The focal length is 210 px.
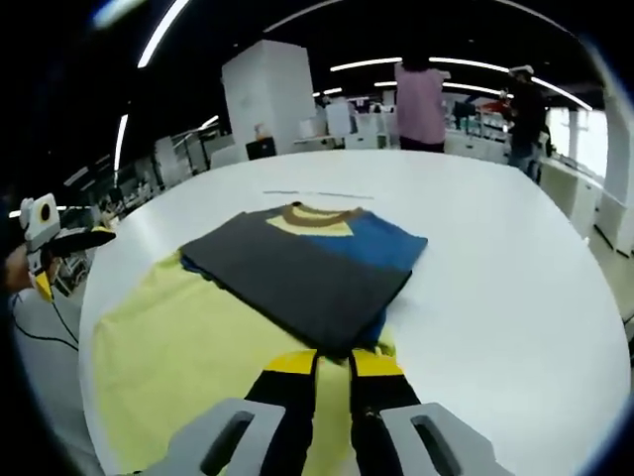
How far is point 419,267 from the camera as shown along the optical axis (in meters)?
0.200

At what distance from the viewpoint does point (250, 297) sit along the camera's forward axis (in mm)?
186

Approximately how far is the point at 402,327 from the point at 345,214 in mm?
197

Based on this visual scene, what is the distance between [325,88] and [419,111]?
4.297 m

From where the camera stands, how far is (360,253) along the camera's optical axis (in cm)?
22.3

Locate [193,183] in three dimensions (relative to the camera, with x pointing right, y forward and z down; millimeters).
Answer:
(-884, 1114, -465)

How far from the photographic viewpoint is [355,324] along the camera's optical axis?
0.462 ft

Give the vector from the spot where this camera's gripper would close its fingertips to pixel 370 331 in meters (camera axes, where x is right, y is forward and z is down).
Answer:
(0.018, 0.011, -0.002)

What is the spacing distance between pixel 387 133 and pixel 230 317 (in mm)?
2336

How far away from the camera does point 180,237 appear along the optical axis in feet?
1.222

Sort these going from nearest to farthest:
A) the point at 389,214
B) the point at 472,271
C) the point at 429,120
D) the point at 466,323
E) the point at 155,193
the point at 466,323 < the point at 472,271 < the point at 389,214 < the point at 429,120 < the point at 155,193

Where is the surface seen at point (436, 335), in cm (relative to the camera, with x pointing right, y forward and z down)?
(8.1, 13.5, 6.0)

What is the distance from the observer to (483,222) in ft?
0.823

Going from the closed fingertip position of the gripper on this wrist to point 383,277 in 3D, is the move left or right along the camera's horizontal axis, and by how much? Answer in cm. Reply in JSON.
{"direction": "right", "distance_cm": 3.5}

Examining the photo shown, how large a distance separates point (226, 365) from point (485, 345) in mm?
200

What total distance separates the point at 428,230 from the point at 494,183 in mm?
350

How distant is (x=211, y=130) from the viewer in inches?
160.90

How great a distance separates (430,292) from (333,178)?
409mm

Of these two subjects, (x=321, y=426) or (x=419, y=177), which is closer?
(x=321, y=426)

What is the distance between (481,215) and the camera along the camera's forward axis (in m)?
0.269

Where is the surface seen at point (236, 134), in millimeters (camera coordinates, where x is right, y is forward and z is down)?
(-1455, 2684, -1898)

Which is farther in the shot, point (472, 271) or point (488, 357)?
point (472, 271)

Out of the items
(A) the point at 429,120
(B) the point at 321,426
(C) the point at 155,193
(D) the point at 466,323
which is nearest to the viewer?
(B) the point at 321,426

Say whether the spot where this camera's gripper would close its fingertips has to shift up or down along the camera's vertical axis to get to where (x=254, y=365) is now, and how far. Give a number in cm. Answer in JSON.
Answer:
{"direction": "down", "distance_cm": 2.7}

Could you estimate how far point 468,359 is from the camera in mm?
111

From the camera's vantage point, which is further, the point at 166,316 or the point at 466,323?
the point at 166,316

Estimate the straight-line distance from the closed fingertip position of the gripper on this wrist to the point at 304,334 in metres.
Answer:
0.034
